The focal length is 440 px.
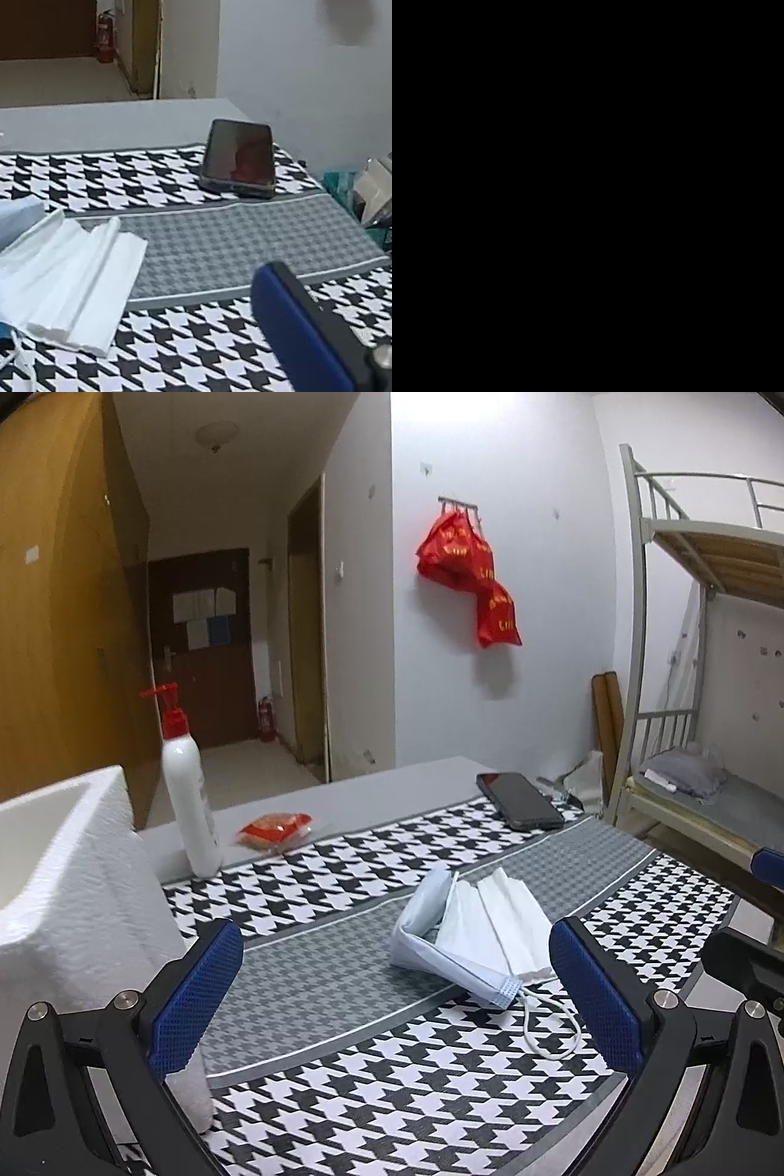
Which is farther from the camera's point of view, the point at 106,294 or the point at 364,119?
the point at 364,119

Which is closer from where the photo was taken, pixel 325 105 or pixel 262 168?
pixel 262 168

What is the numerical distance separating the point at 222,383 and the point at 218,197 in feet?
0.681

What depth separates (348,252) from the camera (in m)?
0.362

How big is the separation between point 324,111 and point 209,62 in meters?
0.495

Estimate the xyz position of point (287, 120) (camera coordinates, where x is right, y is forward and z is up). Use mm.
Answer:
(350, 1601, 267)

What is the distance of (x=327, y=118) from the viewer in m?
1.647

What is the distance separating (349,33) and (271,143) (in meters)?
1.223

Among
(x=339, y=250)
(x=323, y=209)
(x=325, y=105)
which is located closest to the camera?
(x=339, y=250)

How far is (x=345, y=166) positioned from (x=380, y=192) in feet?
0.763

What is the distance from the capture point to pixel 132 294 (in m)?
0.300

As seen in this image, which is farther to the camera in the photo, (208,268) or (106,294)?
(208,268)

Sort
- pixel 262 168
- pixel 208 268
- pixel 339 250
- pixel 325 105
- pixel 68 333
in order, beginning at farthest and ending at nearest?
pixel 325 105 → pixel 262 168 → pixel 339 250 → pixel 208 268 → pixel 68 333

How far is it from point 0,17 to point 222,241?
381.2 centimetres

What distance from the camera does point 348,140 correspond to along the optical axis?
5.687 feet

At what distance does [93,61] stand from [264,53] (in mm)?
2634

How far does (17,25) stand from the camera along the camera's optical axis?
3452 mm

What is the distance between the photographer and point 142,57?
285.3cm

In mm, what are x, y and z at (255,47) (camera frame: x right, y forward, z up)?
(219, 1419, 488)

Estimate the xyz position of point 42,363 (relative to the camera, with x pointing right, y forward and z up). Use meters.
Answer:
(-0.084, 0.237, -0.102)

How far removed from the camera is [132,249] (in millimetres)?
331

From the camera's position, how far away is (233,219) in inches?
15.47

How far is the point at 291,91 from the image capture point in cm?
154.1
